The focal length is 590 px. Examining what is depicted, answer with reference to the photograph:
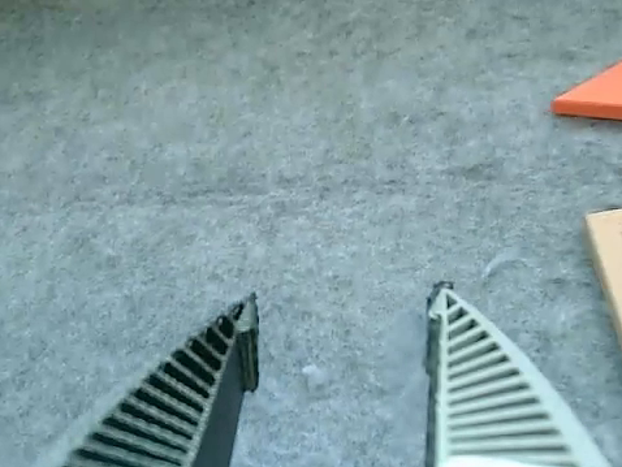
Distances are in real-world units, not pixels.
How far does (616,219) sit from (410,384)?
9.9 cm

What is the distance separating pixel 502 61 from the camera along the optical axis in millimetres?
284

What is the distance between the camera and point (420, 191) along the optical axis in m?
0.263

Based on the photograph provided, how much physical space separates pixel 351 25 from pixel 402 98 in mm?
62

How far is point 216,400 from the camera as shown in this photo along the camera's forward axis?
0.102 metres

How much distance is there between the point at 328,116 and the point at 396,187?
5.6cm

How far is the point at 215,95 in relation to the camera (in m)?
0.321

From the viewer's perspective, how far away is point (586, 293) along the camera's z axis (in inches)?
8.85

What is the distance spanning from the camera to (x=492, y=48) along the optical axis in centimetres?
29.0

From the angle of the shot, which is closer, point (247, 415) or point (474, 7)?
point (247, 415)

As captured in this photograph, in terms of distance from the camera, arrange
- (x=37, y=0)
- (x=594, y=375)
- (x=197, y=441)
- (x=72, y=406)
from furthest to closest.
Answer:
(x=37, y=0), (x=72, y=406), (x=594, y=375), (x=197, y=441)

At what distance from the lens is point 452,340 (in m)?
0.110

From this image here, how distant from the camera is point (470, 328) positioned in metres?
0.116

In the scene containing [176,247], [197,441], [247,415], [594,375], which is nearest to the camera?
[197,441]

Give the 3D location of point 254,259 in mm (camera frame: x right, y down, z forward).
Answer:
(-26, 12, 267)

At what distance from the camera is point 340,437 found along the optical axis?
222 mm

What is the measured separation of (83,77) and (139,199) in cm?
11.0

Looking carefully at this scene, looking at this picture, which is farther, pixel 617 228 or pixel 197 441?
pixel 617 228

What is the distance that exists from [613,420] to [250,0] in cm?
28.9

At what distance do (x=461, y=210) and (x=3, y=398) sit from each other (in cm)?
22.3

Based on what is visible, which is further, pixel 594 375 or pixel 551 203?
pixel 551 203

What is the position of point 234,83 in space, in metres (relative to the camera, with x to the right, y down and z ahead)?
(-0.042, -0.083, 0.322)

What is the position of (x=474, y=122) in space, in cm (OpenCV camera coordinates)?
(7.5, -5.1, 27.2)
